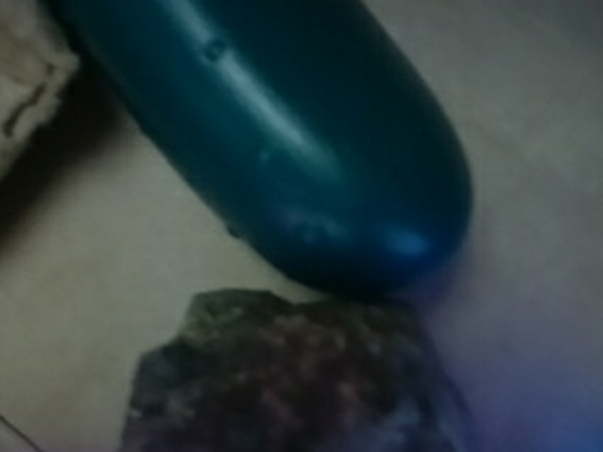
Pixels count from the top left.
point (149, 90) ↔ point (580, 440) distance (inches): 2.2
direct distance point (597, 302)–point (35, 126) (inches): 2.4
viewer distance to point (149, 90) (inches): 2.6
